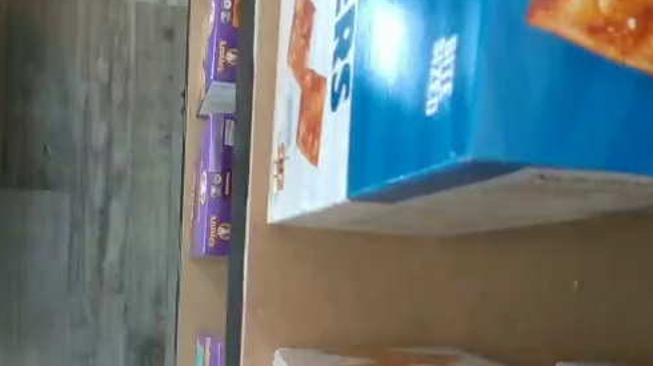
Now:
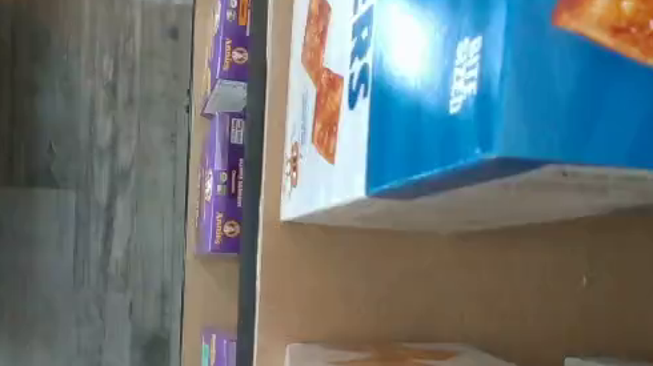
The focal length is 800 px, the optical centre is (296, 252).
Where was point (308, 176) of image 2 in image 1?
[293, 178]
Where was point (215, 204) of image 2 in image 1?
[209, 206]
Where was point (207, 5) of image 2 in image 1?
[202, 7]
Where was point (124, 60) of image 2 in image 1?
[119, 62]
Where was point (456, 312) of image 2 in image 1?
[446, 316]
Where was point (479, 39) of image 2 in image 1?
[454, 38]
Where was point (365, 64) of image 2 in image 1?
[347, 65]
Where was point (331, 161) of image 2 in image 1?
[314, 164]
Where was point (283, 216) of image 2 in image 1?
[270, 219]
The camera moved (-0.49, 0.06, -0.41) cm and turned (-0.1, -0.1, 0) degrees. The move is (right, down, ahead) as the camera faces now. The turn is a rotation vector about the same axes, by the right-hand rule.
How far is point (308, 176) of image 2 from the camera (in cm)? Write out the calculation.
In image 1: (293, 178)
Lens distortion: small
Without the rotation = (293, 178) rotated by (0.1, 0.1, 0) degrees = (294, 177)
Disparity in x = 294 − 308 = -14 px
Pixels from centre = 294 − 296 = -2 px
Depth = (focal length × move right − pixels from centre × move ahead) / disparity = (800 × (-0.49) − (-2) × (-0.41)) / (-14) = (-392 − 0.82) / (-14) = -392.82 / (-14) = 28.1 cm
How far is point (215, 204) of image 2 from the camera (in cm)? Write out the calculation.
In image 1: (209, 206)
Lens distortion: small
Without the rotation = (209, 206) rotated by (0.1, 0.1, 0) degrees = (210, 205)
Disparity in x = 210 − 215 = -5 px, too small to triangulate
Depth ≈ 78.2 cm
